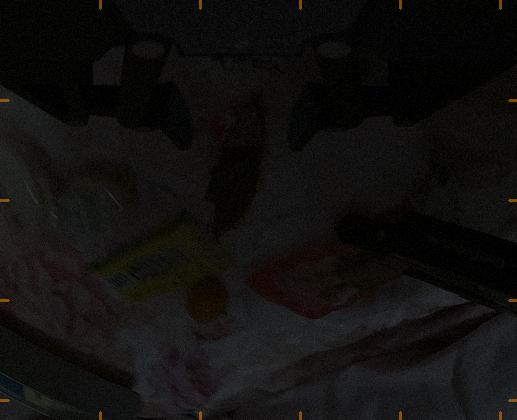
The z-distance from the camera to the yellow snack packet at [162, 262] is 213 mm.
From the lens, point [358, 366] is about 287 mm away.
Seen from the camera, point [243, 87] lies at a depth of 152 mm.
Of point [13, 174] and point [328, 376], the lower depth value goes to point [13, 174].
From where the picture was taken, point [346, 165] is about 179 mm away.
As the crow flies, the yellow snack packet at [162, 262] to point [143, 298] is 55 mm.
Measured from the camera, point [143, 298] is 242 mm away.
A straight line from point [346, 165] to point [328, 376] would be 238 mm long.
